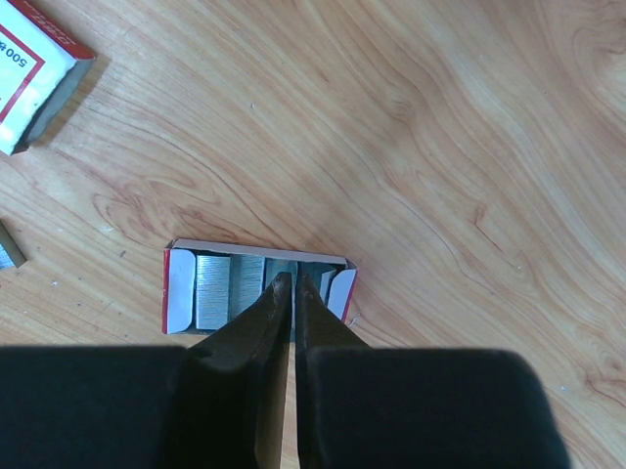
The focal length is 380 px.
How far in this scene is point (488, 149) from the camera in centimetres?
14.4

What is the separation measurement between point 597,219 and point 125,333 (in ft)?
0.676

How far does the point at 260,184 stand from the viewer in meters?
0.141

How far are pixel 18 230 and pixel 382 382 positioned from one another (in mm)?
157

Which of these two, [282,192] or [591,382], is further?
[591,382]

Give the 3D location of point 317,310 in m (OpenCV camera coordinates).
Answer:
(0.002, 0.021, 0.103)

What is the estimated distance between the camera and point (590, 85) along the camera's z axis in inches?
5.41

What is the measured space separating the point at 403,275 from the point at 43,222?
0.142m

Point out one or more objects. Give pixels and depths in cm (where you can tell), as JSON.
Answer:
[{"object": "small open red-and-white tray", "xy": [179, 290], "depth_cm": 14.5}, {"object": "loose grey strip", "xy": [5, 261]}]

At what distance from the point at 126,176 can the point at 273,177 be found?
52 mm

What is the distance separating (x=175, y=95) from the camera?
126 mm

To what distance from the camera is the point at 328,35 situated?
12.3 centimetres

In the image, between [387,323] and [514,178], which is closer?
[514,178]

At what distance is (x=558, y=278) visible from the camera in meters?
0.171

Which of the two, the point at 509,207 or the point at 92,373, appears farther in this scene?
the point at 509,207

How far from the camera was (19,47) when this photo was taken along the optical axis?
0.345 ft

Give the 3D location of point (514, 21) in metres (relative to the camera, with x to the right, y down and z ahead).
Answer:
(0.069, -0.071, 0.127)

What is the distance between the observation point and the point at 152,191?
13.8 centimetres
